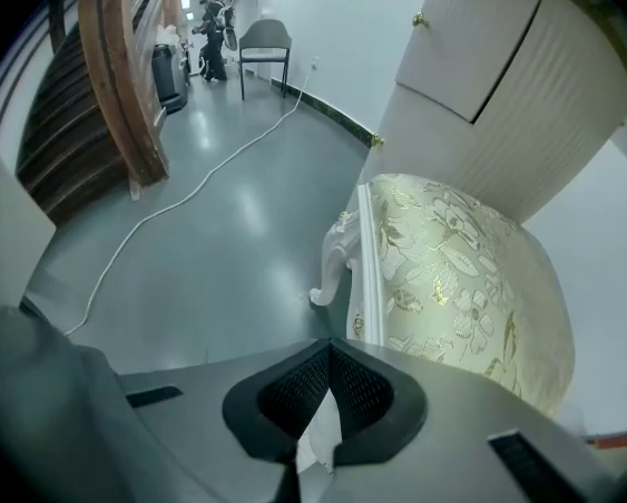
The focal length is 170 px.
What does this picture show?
It shows a wide view of a hallway with a shiny grey floor, a floral upholstered seat in front of a gripper, and a wooden staircase on the left.
How far back from the lens is point 247,187 in cm?
74.7 centimeters
Is the glossy grey floor at 195,249 nearer than 100 centimeters to the camera or not? (Y/N)
Y
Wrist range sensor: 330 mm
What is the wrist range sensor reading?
The wrist range sensor reads 330 mm.
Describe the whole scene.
A gripper with dark fingers is at the bottom of the view, next to a pale seat covered in floral fabric with gold details. A white cable runs across the shiny grey floor towards a wall near a dark chair. There is a wooden staircase on the left and white cabinet doors with brass-coloured knobs on the right.
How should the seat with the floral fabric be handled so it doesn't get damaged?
Gently, without snagging the fabric.
What's the spatial distance between the glossy grey floor at 195,249 and point 324,189 in cm?
60.4 centimeters
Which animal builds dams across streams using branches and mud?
Beavers build dams out of branches and mud.
